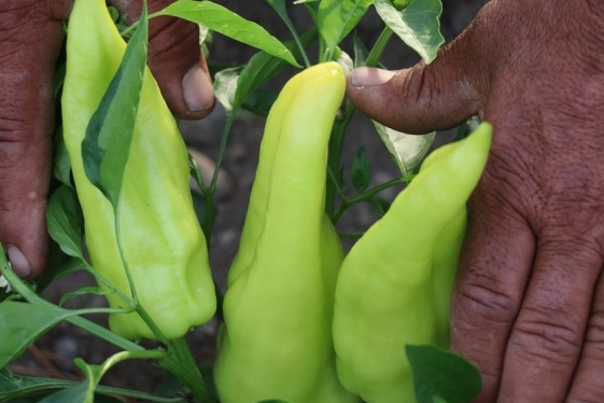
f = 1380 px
the green pepper at (289, 266) depth (from camera) (inches):
18.5
measured distance the green leaf at (116, 119) to the green pepper at (289, 266) (inches):
3.2
depth to the green leaf at (116, 119) (inches):
17.1
the spot at pixel (601, 4) depth value (inches):
19.7
depth reading for the spot at pixel (186, 219) (inches):
19.4
Euclidean distance the spot at pixel (601, 4) to the spot at pixel (171, 291) (inches):
7.3
